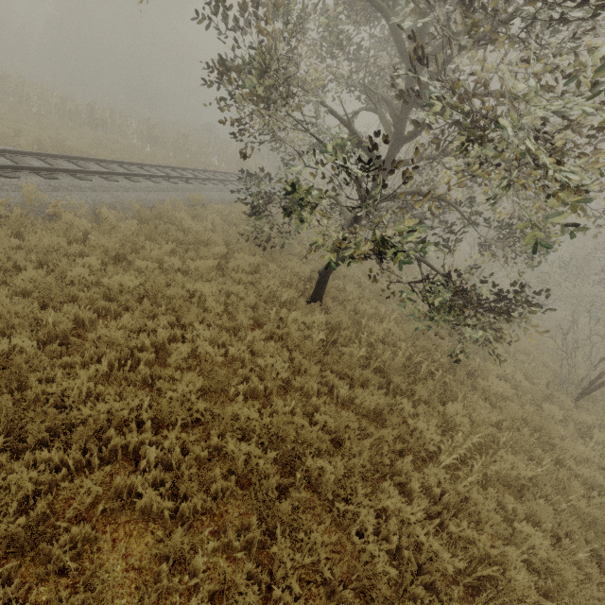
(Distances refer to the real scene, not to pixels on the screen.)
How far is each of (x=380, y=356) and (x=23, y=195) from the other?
1021 centimetres

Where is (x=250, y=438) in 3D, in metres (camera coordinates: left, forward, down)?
(0.80, 4.60, 2.06)

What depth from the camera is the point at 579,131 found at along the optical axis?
3.97 metres

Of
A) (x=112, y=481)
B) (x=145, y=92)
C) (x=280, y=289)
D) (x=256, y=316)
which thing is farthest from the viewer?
(x=145, y=92)

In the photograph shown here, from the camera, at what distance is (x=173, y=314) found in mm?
6312

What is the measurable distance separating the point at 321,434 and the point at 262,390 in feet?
4.14

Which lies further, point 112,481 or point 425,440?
point 425,440

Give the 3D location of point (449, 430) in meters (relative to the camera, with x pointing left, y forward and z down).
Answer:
(-3.04, 6.26, 2.65)

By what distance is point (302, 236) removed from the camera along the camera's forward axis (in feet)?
49.0

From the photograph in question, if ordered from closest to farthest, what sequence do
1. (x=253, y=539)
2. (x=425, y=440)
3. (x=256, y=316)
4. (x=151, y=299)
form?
1. (x=253, y=539)
2. (x=425, y=440)
3. (x=151, y=299)
4. (x=256, y=316)

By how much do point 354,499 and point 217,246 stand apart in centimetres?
813

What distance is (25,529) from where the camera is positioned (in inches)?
111

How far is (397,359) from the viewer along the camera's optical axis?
23.0ft

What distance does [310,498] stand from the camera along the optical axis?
4258 mm

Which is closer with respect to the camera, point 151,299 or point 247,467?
point 247,467

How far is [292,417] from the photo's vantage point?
17.5ft

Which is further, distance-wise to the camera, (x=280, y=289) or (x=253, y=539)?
(x=280, y=289)

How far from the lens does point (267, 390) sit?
18.0 ft

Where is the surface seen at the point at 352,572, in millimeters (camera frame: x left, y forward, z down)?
(-601, 3662, 3267)

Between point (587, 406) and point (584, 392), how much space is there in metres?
0.59

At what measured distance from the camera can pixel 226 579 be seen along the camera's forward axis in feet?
9.59
